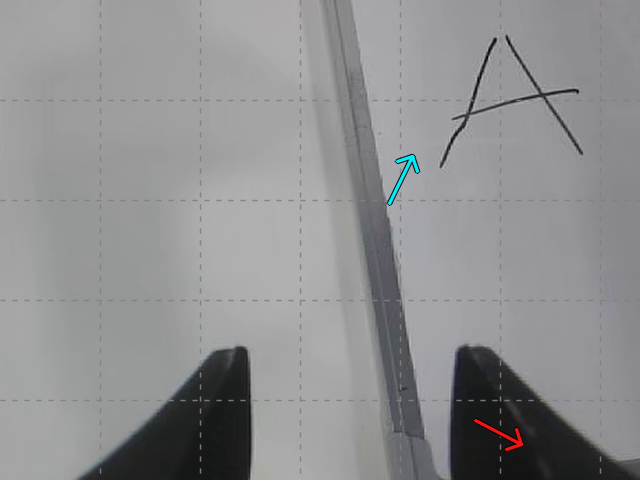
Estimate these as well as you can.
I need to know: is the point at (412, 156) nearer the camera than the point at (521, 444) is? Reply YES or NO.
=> NO.
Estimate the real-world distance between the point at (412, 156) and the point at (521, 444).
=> ~368 mm.
